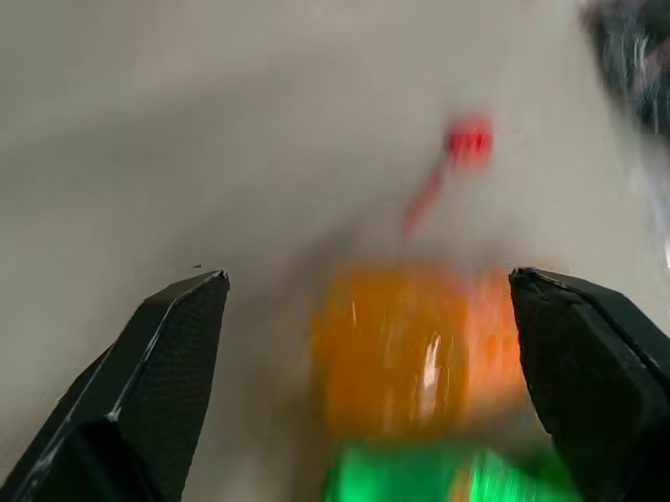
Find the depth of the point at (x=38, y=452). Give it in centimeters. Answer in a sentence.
The distance between the camera and the point at (x=38, y=452) comes out to 5.4 centimetres.
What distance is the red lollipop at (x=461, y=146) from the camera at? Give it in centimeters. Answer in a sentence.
The range from the camera to the red lollipop at (x=461, y=146) is 23.1 centimetres.
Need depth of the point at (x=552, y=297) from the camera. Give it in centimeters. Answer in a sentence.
The point at (x=552, y=297) has a depth from the camera of 8.1 centimetres.
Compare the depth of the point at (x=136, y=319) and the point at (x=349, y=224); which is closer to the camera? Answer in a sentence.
For the point at (x=136, y=319) versus the point at (x=349, y=224), closer to the camera is the point at (x=136, y=319).
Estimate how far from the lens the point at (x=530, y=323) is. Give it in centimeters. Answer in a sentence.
The distance between the camera and the point at (x=530, y=323) comes out to 8.9 centimetres.
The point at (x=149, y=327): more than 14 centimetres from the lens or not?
no
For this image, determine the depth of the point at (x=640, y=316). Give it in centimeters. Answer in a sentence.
From the viewpoint of this photo, the point at (x=640, y=316) is 6.8 centimetres away.
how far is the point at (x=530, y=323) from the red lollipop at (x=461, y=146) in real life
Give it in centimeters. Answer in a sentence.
The Euclidean distance from the red lollipop at (x=461, y=146) to the point at (x=530, y=323) measures 16.3 centimetres.
